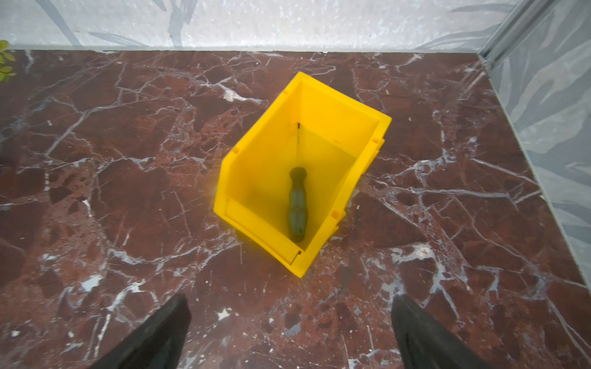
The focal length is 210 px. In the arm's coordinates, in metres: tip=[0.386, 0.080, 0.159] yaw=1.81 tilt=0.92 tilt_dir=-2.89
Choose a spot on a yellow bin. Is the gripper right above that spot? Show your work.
Yellow bin: pixel (255, 166)
Going straight down, the gripper lands at: (293, 298)
Offset right in the picture ≈ -0.048 m
Offset up in the picture ≈ 0.138 m
Picture right, in the arm's axes = (cos(yaw), sin(yaw)) = (cos(1.81), sin(1.81)) = (-0.237, 0.972)
Picture up, in the arm's axes = (-sin(yaw), cos(yaw)) = (-0.972, -0.237)
Move = offset right × picture right + offset up × picture up = -0.048 × (-0.237, 0.972) + 0.138 × (-0.972, -0.237) = (-0.123, -0.079) m
New position = tip + move = (0.386, 0.080) + (-0.123, -0.079) = (0.263, 0.001) m
Distance to move = √((-0.123)² + (-0.079)²) = 0.146 m
Lined up (within 0.02 m)? 0.146 ≥ 0.02, so no
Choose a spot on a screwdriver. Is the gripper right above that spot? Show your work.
Screwdriver: pixel (297, 204)
Going straight down, the gripper lands at: (293, 298)
Offset right in the picture ≈ 0.006 m
Offset up in the picture ≈ 0.091 m
Picture right, in the arm's axes = (cos(yaw), sin(yaw)) = (cos(1.81), sin(1.81)) = (-0.237, 0.972)
Picture up, in the arm's axes = (-sin(yaw), cos(yaw)) = (-0.972, -0.237)
Move = offset right × picture right + offset up × picture up = 0.006 × (-0.237, 0.972) + 0.091 × (-0.972, -0.237) = (-0.090, -0.016) m
New position = tip + move = (0.386, 0.080) + (-0.090, -0.016) = (0.296, 0.064) m
Distance to move = √((-0.090)² + (-0.016)²) = 0.091 m
Lined up (within 0.02 m)? 0.091 ≥ 0.02, so no
